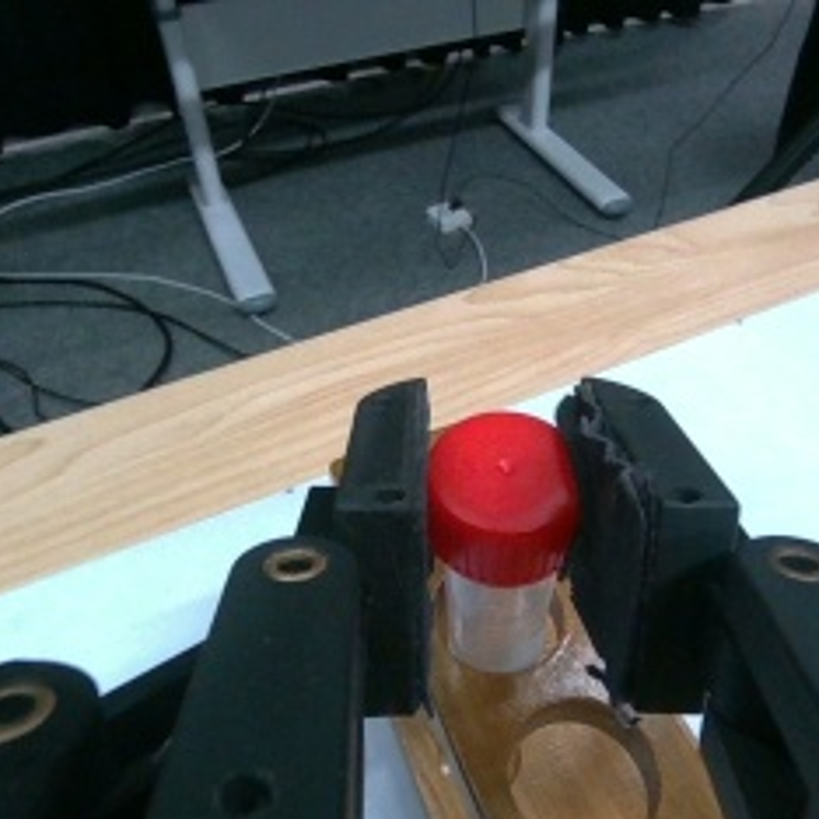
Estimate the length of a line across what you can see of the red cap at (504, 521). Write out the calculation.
Physical span ≈ 2.3 cm
Endpoints: (504, 414), (504, 586)
Span in the image = 586 − 414 = 172 px
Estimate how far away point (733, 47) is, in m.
2.129
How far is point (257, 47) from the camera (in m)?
1.438
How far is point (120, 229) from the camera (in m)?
1.558
